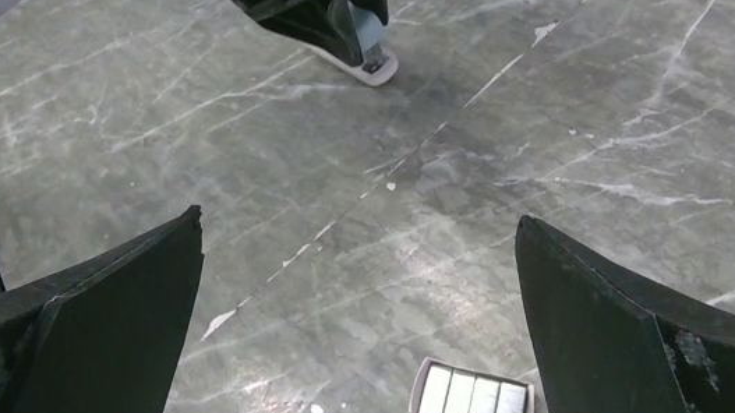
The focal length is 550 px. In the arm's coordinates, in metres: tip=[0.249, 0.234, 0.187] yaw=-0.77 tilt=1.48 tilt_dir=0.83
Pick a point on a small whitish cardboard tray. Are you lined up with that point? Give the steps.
Small whitish cardboard tray: at (430, 362)
Spot straight below the gripper: (455, 377)
Error right in the picture ≈ -0.013 m
Error up in the picture ≈ 0.008 m
Picture right, in the arm's axes = (cos(yaw), sin(yaw)) = (cos(-0.77), sin(-0.77)) = (0.718, -0.696)
Picture up, in the arm's axes = (-sin(yaw), cos(yaw)) = (0.696, 0.718)
Move = error right · picture right + error up · picture up = -0.013 · (0.718, -0.696) + 0.008 · (0.696, 0.718) = (-0.004, 0.015) m
Goal = tip + move = (0.249, 0.234) + (-0.004, 0.015) = (0.245, 0.249) m
Length of the move = √((-0.004)² + 0.015²) = 0.016 m
Lined up (within 0.02 m)? 0.016 < 0.02, so yes
